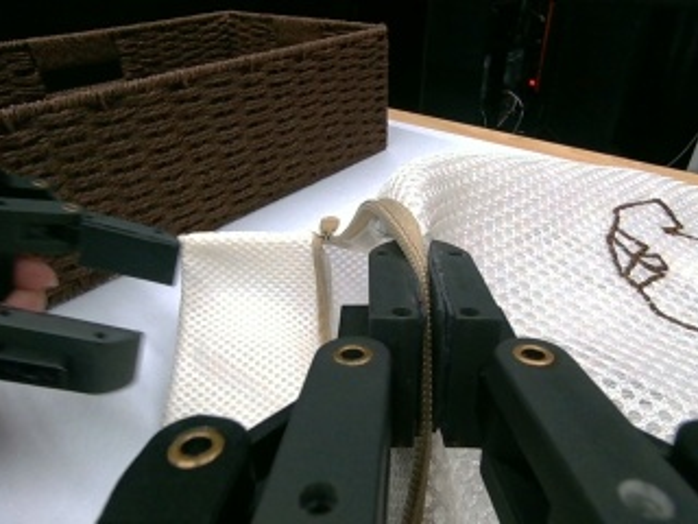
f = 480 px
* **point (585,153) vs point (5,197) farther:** point (585,153)
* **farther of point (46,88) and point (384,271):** point (46,88)
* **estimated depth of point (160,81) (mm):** 307
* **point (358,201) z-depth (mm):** 402
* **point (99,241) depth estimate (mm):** 204
